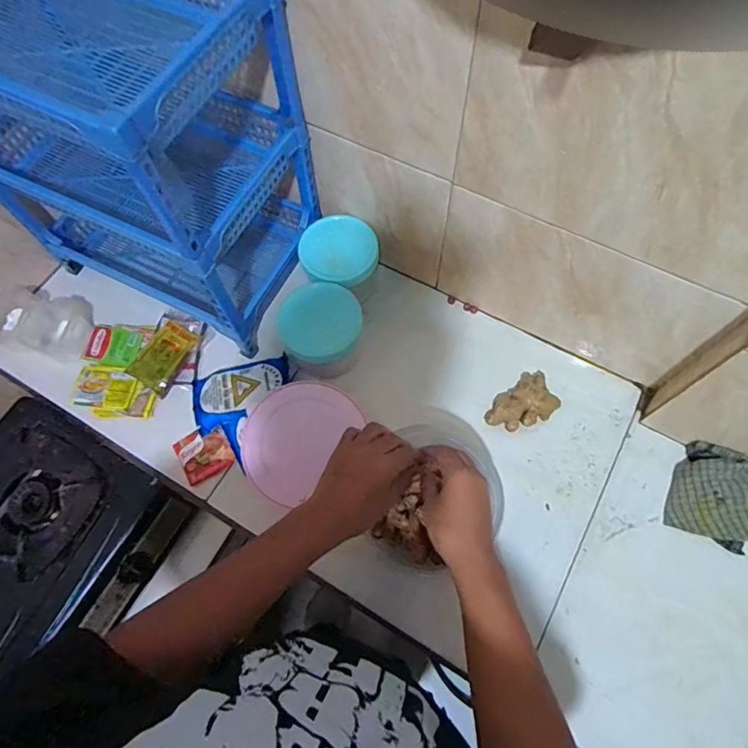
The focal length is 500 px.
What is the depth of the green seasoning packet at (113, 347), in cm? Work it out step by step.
Edge pixels: (86, 346), (142, 346)
Actual span ~ 9.4 cm
Span in the image = 142 - 86 = 56 px
Distance = focal length * actual span / span in the image = 500 * 9.4 / 56 = 83.9 cm
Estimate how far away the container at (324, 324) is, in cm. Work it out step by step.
Edge pixels: (318, 281), (318, 378)
Actual span ~ 15.5 cm
Span in the image = 378 - 281 = 97 px
Distance = focal length * actual span / span in the image = 500 * 15.5 / 97 = 79.9 cm
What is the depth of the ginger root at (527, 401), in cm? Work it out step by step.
Edge pixels: (486, 424), (544, 375)
Actual span ~ 11.8 cm
Span in the image = sqrt((544 - 486)**2 + (424 - 375)**2) = 76 px
Distance = focal length * actual span / span in the image = 500 * 11.8 / 76 = 77.6 cm
